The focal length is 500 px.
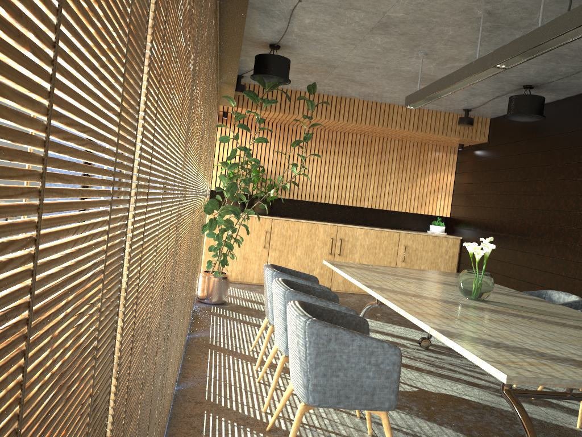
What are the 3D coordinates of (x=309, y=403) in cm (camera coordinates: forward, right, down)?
(291, 11, 107)

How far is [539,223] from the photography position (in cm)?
747

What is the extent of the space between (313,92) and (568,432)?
16.6ft

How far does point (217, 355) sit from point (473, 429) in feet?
7.85

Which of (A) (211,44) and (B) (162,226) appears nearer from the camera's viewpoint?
(B) (162,226)

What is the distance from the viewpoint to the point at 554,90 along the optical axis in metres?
6.90

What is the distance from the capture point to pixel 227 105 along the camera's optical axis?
847 centimetres

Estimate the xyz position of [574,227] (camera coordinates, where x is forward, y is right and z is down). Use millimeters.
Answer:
(6732, 3792, 125)

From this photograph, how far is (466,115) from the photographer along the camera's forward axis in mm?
8634

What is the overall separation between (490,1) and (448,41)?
1095mm

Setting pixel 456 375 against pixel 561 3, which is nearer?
pixel 561 3

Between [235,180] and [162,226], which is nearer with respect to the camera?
[162,226]

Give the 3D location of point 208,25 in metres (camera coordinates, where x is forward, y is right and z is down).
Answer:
(3.12, -0.51, -1.19)

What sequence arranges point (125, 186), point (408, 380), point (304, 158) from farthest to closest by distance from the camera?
point (304, 158)
point (408, 380)
point (125, 186)

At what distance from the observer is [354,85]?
25.8 feet

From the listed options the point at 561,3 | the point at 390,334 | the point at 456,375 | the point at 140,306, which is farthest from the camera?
the point at 390,334

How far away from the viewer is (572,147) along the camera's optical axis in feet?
22.7

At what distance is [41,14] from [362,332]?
129 inches

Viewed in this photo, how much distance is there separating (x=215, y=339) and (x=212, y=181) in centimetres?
466

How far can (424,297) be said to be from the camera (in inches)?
160

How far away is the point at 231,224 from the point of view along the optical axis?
6870 mm

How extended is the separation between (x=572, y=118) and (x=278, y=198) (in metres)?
5.24

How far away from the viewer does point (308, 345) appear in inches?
113
